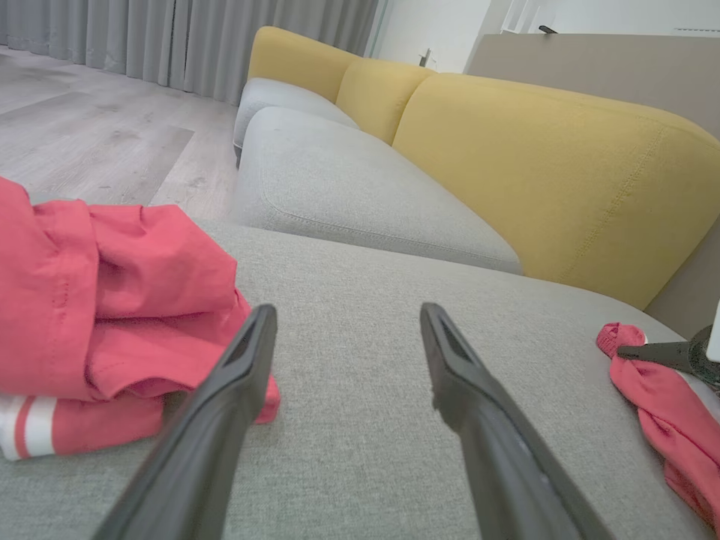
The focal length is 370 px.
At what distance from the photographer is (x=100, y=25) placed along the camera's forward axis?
2.729 metres

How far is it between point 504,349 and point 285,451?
211mm

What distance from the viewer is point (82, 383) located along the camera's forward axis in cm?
13.4

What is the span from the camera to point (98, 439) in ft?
0.450

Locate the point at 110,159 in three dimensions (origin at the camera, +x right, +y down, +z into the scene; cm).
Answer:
(-96.2, -42.9, 137.4)

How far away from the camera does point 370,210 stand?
0.649 meters

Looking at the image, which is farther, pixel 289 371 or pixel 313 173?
pixel 313 173

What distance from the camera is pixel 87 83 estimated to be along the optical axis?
2.286m

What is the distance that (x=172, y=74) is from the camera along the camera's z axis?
3.034m

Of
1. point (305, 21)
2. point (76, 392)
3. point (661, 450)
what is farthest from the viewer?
point (305, 21)

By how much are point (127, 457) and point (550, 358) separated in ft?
1.051

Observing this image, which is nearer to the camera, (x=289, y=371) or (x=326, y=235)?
(x=289, y=371)

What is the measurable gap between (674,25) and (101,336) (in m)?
1.707

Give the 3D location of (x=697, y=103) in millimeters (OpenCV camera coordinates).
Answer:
(775, -385, 846)

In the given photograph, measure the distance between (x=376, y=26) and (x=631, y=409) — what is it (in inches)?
139.27

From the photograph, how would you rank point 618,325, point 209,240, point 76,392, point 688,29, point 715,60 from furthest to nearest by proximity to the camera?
point 688,29, point 715,60, point 618,325, point 209,240, point 76,392

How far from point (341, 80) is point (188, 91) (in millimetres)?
1468

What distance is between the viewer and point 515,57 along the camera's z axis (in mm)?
1469

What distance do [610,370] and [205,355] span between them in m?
0.344

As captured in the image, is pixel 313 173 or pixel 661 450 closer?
pixel 661 450

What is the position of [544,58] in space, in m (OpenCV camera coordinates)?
(0.654, -0.751, 1.327)

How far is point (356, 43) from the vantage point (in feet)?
10.835

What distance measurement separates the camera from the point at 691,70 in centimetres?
87.0
